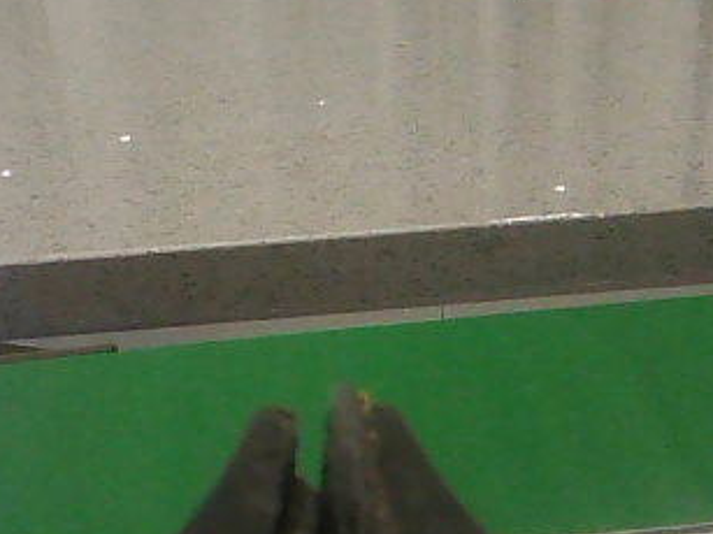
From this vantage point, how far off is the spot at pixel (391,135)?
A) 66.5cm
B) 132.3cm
A
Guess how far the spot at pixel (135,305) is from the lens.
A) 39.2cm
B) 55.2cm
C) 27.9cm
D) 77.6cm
B
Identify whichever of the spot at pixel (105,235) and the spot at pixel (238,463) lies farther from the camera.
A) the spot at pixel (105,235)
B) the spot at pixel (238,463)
A
